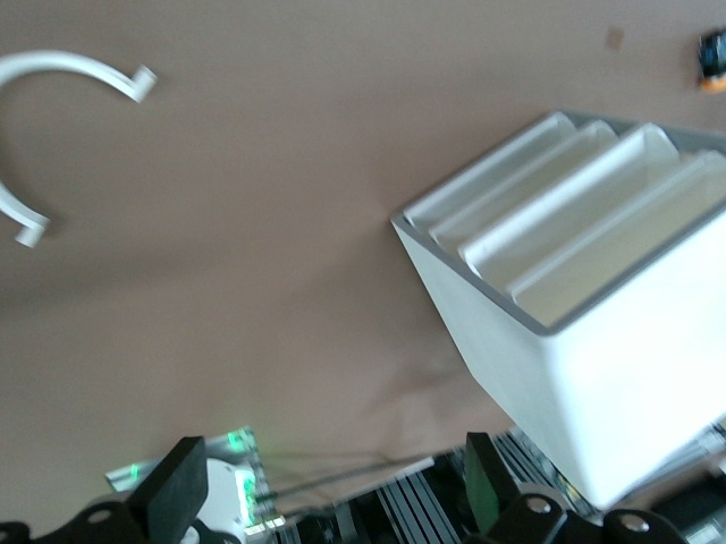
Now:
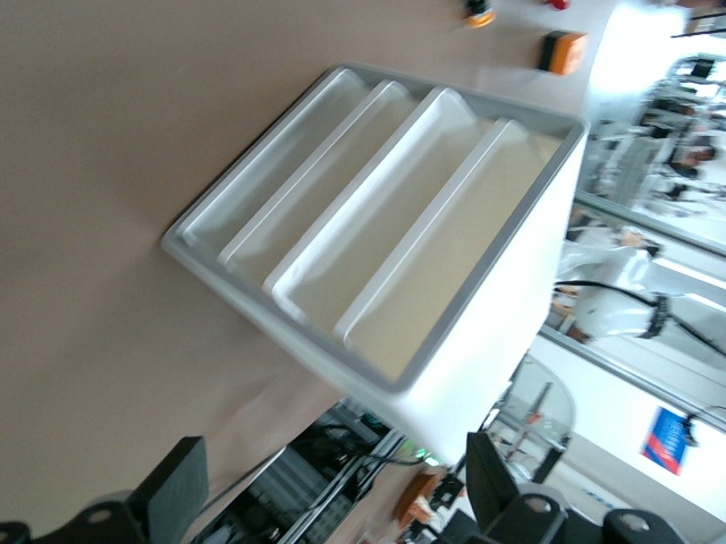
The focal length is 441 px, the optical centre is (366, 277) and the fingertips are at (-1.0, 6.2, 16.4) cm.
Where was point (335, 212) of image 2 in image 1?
[526, 208]
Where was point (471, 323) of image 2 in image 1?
[630, 309]
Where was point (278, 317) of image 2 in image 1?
[461, 277]
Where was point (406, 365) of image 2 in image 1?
[558, 318]
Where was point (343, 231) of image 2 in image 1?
[529, 226]
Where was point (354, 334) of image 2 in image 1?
[520, 298]
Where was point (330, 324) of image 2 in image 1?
[502, 283]
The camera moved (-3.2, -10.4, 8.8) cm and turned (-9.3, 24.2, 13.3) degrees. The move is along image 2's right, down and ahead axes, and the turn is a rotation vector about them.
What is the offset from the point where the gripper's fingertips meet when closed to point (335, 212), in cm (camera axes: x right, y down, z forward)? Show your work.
Same point in image 1: (526, 208)
Lens distortion: small
Without the rotation = (526, 208) rotated by (9.3, -24.2, -13.3) degrees = (309, 124)
Parallax in y = 124 - 212 = -88 px
Pixels from centre = 124 - 277 = -153 px
Depth = (focal length * move down - pixels from centre * move ahead) / parallax = (441 * (-10.4) - (-153) * 8.8) / (-88) = (-4586.4 - (-1346.4)) / (-88) = -3240 / (-88) = 36.8 cm
Right of the camera = (x - centre x) * depth / focal length = (335 - 366) * 36.8 / 441 = -2.6 cm
Down from the camera = (y - centre y) * depth / focal length = (212 - 277) * 36.8 / 441 = -5.4 cm
Offset = (right, down, depth) - fingertips = (-2.6, -5.4, 36.8) - (-1.0, 6.2, 16.4) = (-1.6, -11.6, 20.4) cm
Between the fingers? no
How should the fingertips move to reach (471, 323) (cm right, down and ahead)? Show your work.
Same point in image 1: (630, 309)
Lens distortion: small
Without the rotation = (630, 309) rotated by (9.3, -24.2, -13.3) degrees = (413, 204)
Parallax in y = 204 - 323 = -119 px
Pixels from centre = 204 - 277 = -73 px
Depth = (focal length * move down - pixels from centre * move ahead) / parallax = (441 * (-10.4) - (-73) * 8.8) / (-119) = (-4586.4 - (-642.4)) / (-119) = -3944 / (-119) = 33.1 cm
Right of the camera = (x - centre x) * depth / focal length = (471 - 366) * 33.1 / 441 = 7.9 cm
Down from the camera = (y - centre y) * depth / focal length = (323 - 277) * 33.1 / 441 = 3.5 cm
Offset = (right, down, depth) - fingertips = (7.9, 3.5, 33.1) - (-1.0, 6.2, 16.4) = (8.9, -2.7, 16.7) cm
Between the fingers? no
